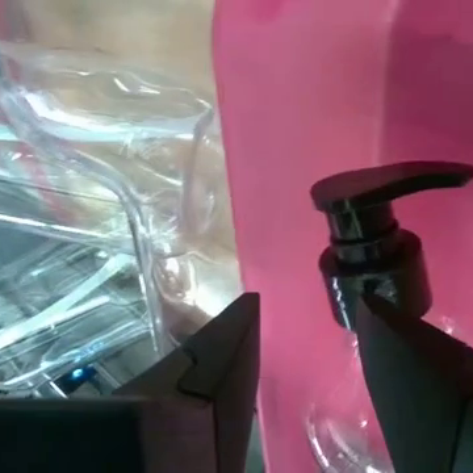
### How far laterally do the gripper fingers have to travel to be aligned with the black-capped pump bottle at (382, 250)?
Right by 0.7 in.

